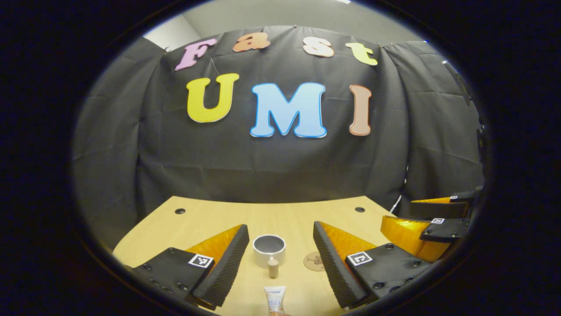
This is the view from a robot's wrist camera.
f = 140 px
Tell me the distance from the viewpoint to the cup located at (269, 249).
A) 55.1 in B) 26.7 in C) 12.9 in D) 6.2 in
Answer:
C
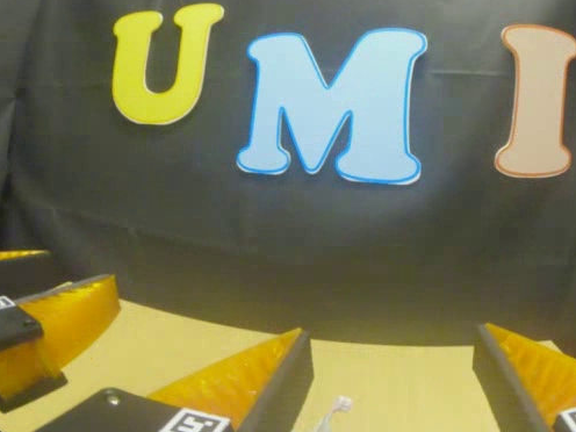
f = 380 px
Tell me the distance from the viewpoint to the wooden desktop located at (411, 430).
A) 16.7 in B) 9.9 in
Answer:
A
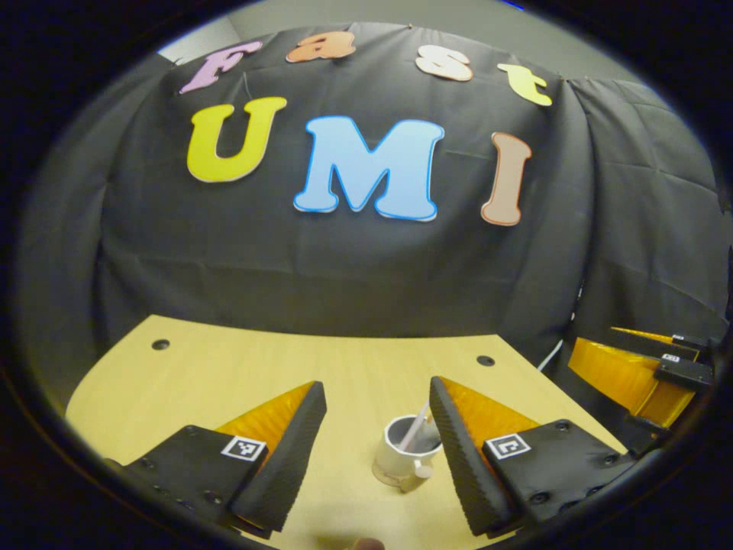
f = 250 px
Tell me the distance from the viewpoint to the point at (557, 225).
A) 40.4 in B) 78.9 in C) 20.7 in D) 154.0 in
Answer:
C
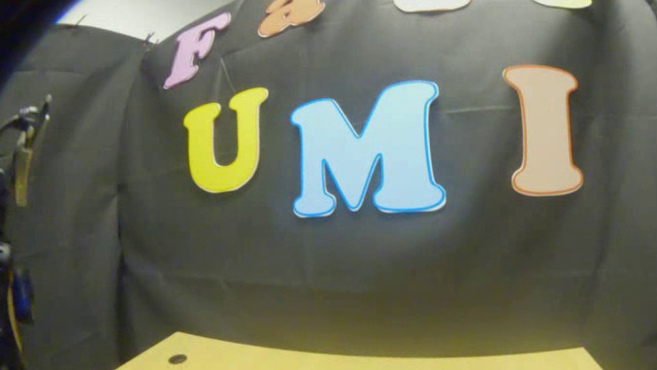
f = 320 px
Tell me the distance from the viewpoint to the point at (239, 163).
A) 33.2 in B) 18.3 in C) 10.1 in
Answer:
A
